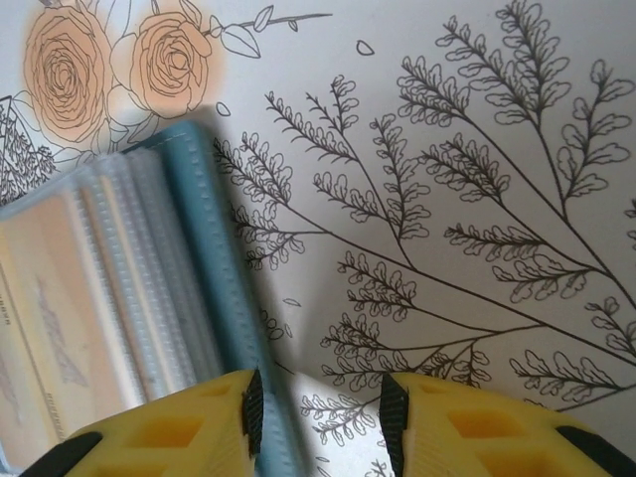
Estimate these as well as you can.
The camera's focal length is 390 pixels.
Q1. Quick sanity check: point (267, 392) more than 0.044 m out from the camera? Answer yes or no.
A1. Yes

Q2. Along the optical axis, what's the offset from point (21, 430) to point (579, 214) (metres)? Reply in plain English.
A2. Looks like -0.074 m.

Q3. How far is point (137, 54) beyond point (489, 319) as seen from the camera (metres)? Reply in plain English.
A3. by 0.024 m

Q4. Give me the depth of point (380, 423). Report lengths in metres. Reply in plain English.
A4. The depth is 0.095 m.

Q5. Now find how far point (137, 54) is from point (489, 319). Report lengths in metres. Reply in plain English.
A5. I get 0.110 m.

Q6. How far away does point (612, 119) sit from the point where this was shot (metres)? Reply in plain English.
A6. Around 0.065 m.

